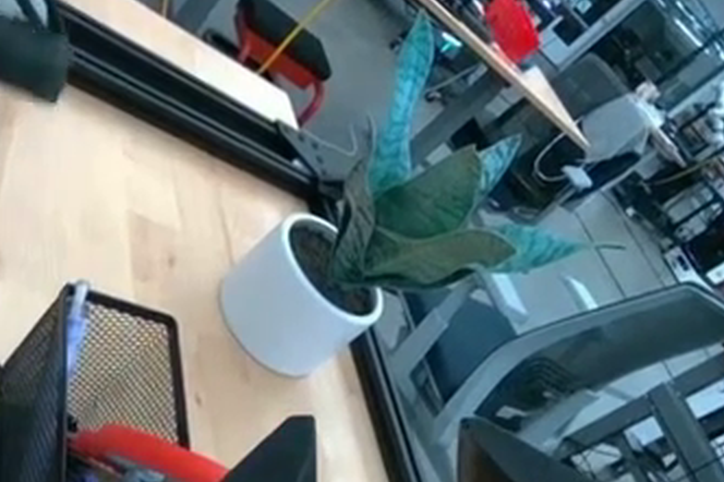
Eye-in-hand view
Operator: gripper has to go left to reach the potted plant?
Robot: no
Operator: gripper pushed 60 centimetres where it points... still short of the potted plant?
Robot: no
